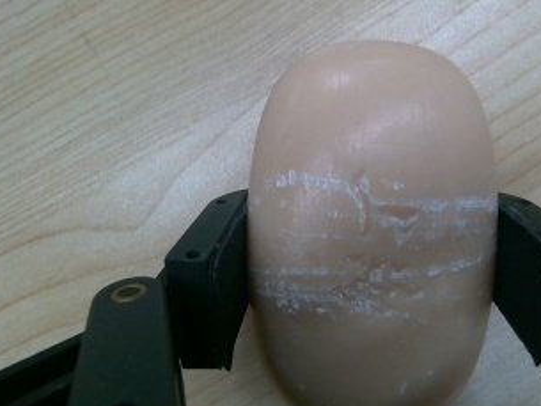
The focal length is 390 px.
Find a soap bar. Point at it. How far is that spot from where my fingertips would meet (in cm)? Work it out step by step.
Where the fingertips would meet: pixel (362, 219), depth ≈ 11.2 cm
Soap bar: pixel (373, 201), depth ≈ 6.9 cm
Ahead = object depth - fingertip depth = 6.9 - 11.2 = -4.3 cm
Right of the fingertips ≈ -0.2 cm
Down from the fingertips ≈ -0.4 cm
Straight-line distance = √(ahead² + right² + down²) = √((-4.3)² + (-0.2)² + (-0.4)²) = 4.3 cm
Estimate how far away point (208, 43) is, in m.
0.106
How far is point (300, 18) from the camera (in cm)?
10.5
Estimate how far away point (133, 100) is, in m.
0.108
